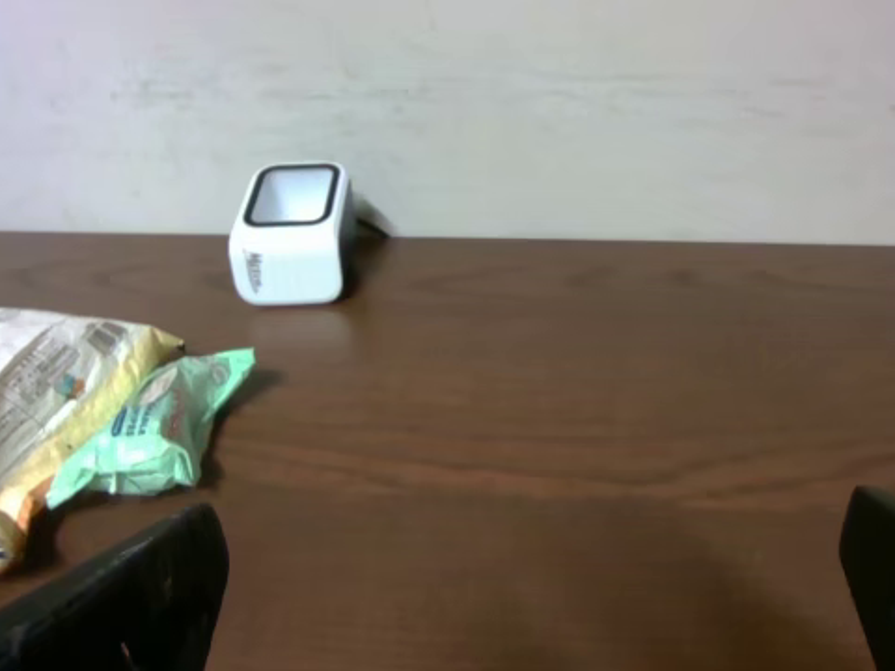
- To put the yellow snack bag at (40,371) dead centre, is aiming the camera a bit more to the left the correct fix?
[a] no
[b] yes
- [b]
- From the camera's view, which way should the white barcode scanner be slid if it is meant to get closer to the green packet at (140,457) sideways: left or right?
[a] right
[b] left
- [b]
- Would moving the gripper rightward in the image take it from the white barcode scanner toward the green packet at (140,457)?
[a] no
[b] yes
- [a]
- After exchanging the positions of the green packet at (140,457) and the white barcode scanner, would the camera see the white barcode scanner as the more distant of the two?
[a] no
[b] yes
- [a]
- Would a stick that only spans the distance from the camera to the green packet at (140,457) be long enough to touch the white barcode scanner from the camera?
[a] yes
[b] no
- [b]
